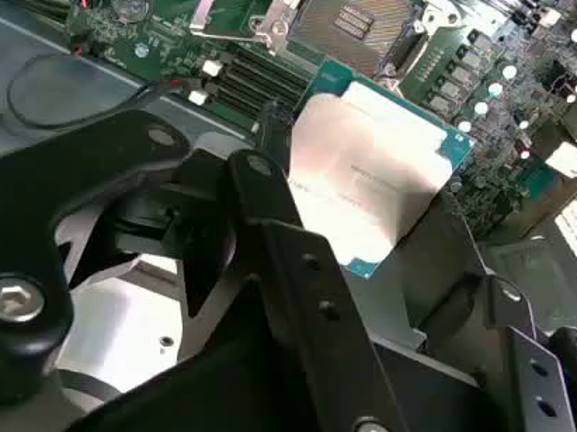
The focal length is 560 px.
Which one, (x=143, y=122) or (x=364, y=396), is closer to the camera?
(x=364, y=396)

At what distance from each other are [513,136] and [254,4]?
178 mm

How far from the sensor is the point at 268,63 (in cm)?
32.4

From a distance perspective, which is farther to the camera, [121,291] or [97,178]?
[121,291]

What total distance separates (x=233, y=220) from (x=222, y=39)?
0.24 m

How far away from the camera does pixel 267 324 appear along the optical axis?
0.08 metres

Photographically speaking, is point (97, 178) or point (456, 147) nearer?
point (97, 178)

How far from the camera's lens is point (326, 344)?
0.245 feet

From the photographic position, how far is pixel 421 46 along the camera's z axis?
31.1cm

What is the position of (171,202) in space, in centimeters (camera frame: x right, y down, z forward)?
(-2.2, -0.2, 10.5)

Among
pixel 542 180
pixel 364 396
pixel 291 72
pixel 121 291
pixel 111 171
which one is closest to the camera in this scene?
pixel 364 396

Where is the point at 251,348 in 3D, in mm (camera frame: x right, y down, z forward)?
(-5, 19, 78)

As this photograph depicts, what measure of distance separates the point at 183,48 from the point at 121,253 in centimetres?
24.3

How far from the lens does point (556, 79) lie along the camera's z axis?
31.7 cm

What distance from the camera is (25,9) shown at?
13.02 inches

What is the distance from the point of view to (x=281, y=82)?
1.087 ft

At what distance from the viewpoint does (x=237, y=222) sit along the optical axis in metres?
0.10

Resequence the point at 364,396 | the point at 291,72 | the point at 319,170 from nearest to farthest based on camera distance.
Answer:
the point at 364,396 < the point at 319,170 < the point at 291,72

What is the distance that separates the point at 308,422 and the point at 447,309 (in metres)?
0.07

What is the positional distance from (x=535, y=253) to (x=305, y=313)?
0.28 meters

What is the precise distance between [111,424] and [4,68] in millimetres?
271

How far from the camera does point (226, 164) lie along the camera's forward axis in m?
0.11

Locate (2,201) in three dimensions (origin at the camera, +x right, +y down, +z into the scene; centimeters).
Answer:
(-3.9, -0.2, 7.7)
